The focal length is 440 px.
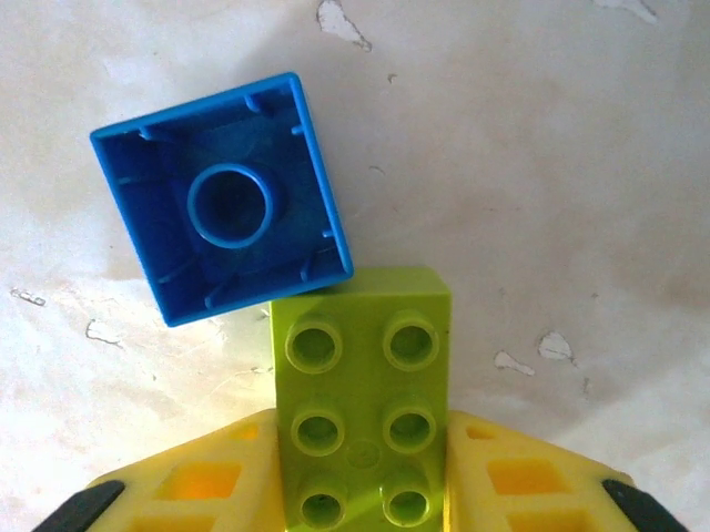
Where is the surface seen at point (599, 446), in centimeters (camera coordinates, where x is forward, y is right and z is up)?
(10.5, 6.0, -4.3)

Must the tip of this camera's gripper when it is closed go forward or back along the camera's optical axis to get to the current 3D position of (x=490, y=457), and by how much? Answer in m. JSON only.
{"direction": "back", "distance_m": 0.022}

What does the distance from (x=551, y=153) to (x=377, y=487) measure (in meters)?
0.074

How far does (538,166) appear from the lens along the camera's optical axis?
0.089m

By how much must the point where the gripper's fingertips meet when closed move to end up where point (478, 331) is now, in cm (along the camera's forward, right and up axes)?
(0.4, 2.7, 2.2)

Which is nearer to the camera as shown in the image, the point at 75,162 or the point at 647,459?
the point at 75,162

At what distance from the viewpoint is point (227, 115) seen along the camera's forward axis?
0.248ft

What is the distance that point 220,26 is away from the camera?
0.081 meters

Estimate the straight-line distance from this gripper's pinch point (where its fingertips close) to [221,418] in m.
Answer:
0.033

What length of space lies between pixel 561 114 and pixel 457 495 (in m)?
0.073

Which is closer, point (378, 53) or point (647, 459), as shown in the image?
point (378, 53)

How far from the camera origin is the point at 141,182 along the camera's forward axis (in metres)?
0.072

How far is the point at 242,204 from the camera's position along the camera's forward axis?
3.40 inches

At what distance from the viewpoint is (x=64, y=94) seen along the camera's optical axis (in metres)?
0.083

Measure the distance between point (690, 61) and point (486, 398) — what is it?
81 millimetres

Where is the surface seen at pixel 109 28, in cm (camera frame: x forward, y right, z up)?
(8.0, -4.6, 4.5)

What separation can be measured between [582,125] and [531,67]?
16 millimetres

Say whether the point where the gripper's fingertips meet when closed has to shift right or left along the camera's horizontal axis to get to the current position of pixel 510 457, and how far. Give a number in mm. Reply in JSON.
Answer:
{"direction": "right", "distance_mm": 25}

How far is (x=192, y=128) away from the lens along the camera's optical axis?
0.250ft

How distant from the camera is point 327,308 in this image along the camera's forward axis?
76mm

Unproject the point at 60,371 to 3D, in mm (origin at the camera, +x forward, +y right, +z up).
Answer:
(97, -66, -23)

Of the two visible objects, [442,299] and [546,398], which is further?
[546,398]

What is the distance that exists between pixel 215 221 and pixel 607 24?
8.3cm

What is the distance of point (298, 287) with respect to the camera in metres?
0.072

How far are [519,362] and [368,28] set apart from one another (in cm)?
7.8
